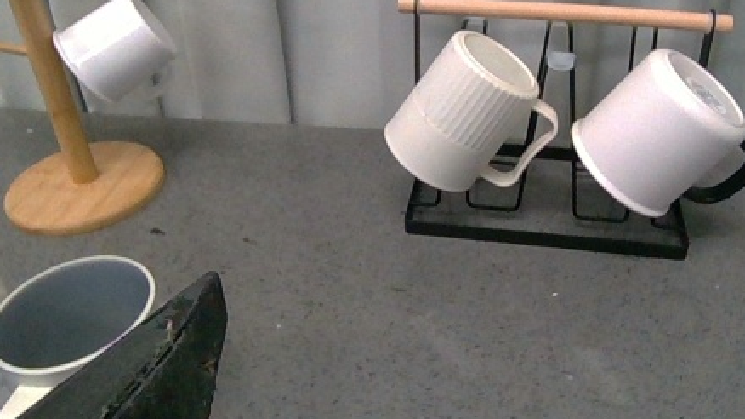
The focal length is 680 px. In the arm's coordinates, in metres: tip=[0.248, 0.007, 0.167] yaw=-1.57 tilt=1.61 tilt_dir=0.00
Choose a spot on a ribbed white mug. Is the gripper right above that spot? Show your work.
Ribbed white mug: pixel (466, 113)
Spot straight below the gripper: below the image
Gap right in the image ≈ 0.009 m
Gap up in the image ≈ 0.348 m
Image right, in the arm's axes = (cos(yaw), sin(yaw)) = (cos(-1.57), sin(-1.57)) = (0.001, -1.000)
Image up, in the arm's axes = (-sin(yaw), cos(yaw)) = (1.000, 0.001)
Move = gap right × image right + gap up × image up = 0.009 × (0.001, -1.000) + 0.348 × (1.000, 0.001) = (0.348, -0.009) m
Target = tip + move = (0.248, 0.007) + (0.348, -0.009) = (0.596, -0.002) m
Distance to move = √(0.348² + (-0.009)²) = 0.348 m
Lined up (within 0.02 m)? 0.348 ≥ 0.02, so no
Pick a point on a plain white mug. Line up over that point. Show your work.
Plain white mug: pixel (659, 132)
Spot straight below the gripper: below the image
Gap right in the image ≈ 0.136 m
Gap up in the image ≈ 0.322 m
Image right, in the arm's axes = (cos(yaw), sin(yaw)) = (cos(-1.57), sin(-1.57)) = (0.001, -1.000)
Image up, in the arm's axes = (-sin(yaw), cos(yaw)) = (1.000, 0.001)
Move = gap right × image right + gap up × image up = 0.136 × (0.001, -1.000) + 0.322 × (1.000, 0.001) = (0.322, -0.136) m
Target = tip + move = (0.248, 0.007) + (0.322, -0.136) = (0.570, -0.129) m
Distance to move = √(0.322² + (-0.136)²) = 0.350 m
Lined up already (within 0.02 m)? 0.350 ≥ 0.02, so no
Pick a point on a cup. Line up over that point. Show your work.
Cup: pixel (62, 324)
Spot straight below the gripper: below the image
Gap right in the image ≈ -0.226 m
Gap up in the image ≈ 0.210 m
Image right, in the arm's axes = (cos(yaw), sin(yaw)) = (cos(-1.57), sin(-1.57)) = (0.001, -1.000)
Image up, in the arm's axes = (-sin(yaw), cos(yaw)) = (1.000, 0.001)
Move = gap right × image right + gap up × image up = -0.226 × (0.001, -1.000) + 0.210 × (1.000, 0.001) = (0.210, 0.226) m
Target = tip + move = (0.248, 0.007) + (0.210, 0.226) = (0.458, 0.233) m
Distance to move = √(0.210² + 0.226²) = 0.309 m
Lined up already (within 0.02 m)? 0.309 ≥ 0.02, so no
